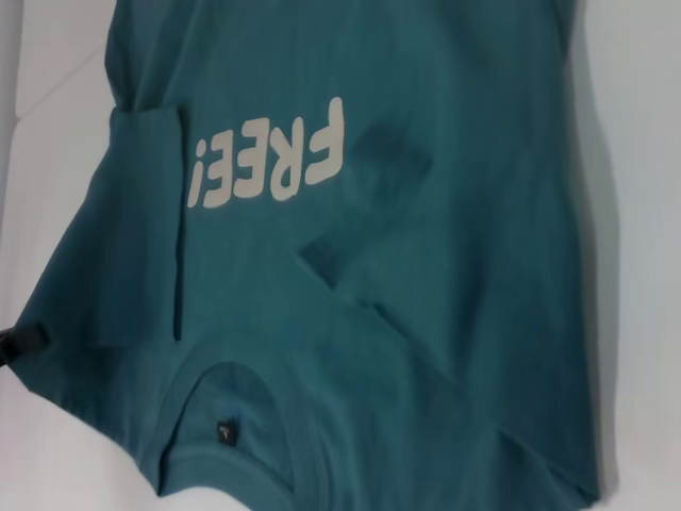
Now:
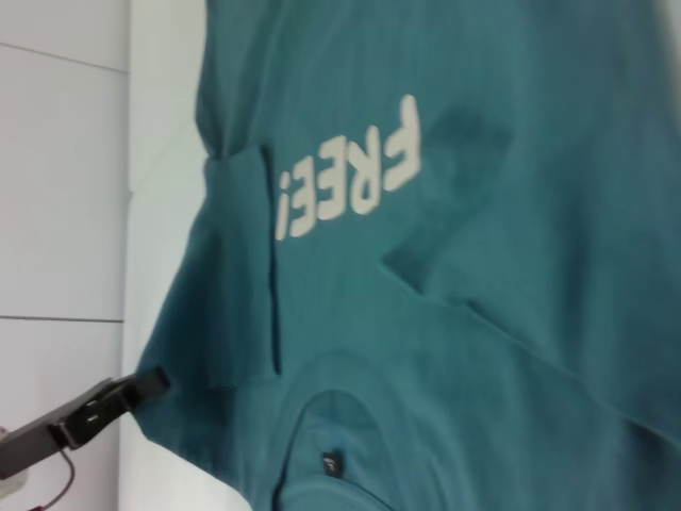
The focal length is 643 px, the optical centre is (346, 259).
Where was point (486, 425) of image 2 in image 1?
[378, 416]
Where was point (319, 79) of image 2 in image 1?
[248, 55]
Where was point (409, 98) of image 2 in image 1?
[338, 100]
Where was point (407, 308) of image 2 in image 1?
[315, 299]
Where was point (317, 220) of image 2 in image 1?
[233, 197]
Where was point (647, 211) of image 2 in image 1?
[539, 257]
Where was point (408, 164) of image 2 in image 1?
[330, 163]
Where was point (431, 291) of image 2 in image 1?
[342, 290]
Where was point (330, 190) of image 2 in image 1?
[249, 169]
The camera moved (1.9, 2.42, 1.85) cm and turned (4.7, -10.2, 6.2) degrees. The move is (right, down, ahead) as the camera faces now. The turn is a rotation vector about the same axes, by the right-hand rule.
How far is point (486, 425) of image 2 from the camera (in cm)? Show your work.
Match in image 1: (378, 416)
Lens distortion: small
Corrected for the turn = (378, 416) rotated by (-4.7, 10.2, -6.2) degrees = (518, 467)
Disparity in y = 467 − 425 = 42 px
Pixels from centre = 467 − 259 = 208 px
Depth = (focal length × move down − pixels from centre × move ahead) / disparity = (643 × 2.42 − 208 × 1.85) / 42 = (1556.06 − 384.8) / 42 = 1171.26 / 42 = 27.9 cm
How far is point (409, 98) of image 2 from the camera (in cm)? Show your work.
Match in image 1: (338, 100)
Lens distortion: small
Corrected for the turn = (338, 100) rotated by (-4.7, 10.2, -6.2) degrees = (438, 149)
Disparity in y = 149 − 98 = 51 px
Pixels from centre = 149 − 259 = -110 px
Depth = (focal length × move down − pixels from centre × move ahead) / disparity = (643 × 2.42 − (-110) × 1.85) / 51 = (1556.06 − (-203.5)) / 51 = 1759.56 / 51 = 34.5 cm
